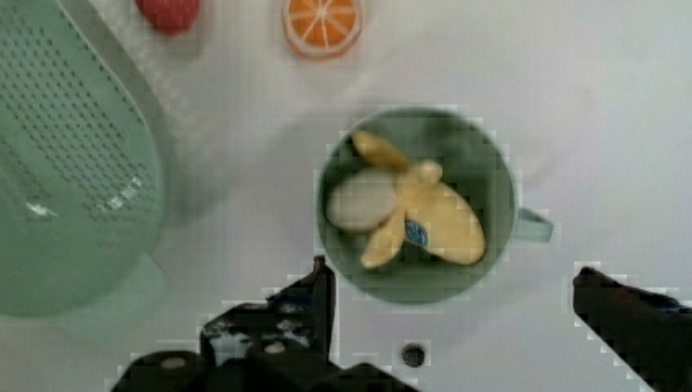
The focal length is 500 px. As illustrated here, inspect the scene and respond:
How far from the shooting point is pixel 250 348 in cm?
10.2

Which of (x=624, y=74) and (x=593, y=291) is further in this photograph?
(x=624, y=74)

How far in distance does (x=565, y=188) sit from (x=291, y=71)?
0.715ft

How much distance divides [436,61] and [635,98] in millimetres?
147

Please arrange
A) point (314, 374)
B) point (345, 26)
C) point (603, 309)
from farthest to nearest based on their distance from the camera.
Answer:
point (345, 26) → point (603, 309) → point (314, 374)

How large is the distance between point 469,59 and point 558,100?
0.235 feet

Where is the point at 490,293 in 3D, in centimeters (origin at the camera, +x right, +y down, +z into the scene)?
(9.7, 7.3, 36.1)

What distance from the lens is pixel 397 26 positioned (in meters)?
0.375

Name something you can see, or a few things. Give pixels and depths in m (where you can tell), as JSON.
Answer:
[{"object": "mug", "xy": [490, 160]}, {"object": "white desk", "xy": [603, 98], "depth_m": 0.369}, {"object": "banana", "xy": [403, 213]}, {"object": "orange slice", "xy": [320, 25], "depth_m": 0.348}, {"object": "pale green perforated basket", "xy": [66, 164]}, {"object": "strawberry", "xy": [167, 13]}]

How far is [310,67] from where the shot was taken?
37.5 cm

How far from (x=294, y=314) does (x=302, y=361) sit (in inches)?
0.94

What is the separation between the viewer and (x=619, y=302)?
14.2cm

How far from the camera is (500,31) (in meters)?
0.374

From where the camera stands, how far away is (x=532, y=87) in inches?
14.59

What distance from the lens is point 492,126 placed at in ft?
1.211

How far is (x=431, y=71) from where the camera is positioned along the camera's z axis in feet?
1.222

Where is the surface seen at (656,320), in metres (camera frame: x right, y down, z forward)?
(0.076, 0.033, 0.127)

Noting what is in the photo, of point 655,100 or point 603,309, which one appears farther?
point 655,100
